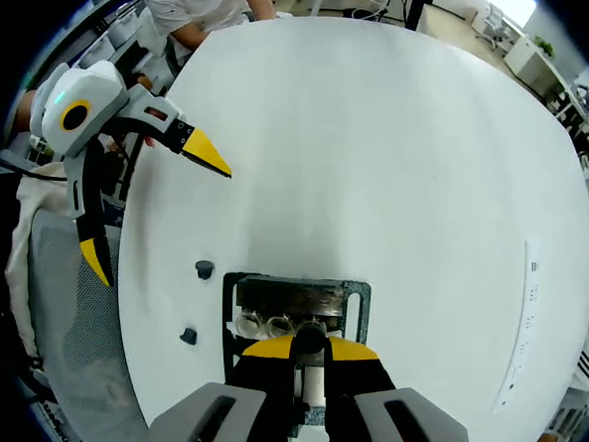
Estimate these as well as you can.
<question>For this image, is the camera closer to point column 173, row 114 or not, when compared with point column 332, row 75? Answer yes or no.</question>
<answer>yes</answer>
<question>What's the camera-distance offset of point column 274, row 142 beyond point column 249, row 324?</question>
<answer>0.084 m</answer>
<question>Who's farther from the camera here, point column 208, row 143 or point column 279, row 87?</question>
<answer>point column 279, row 87</answer>
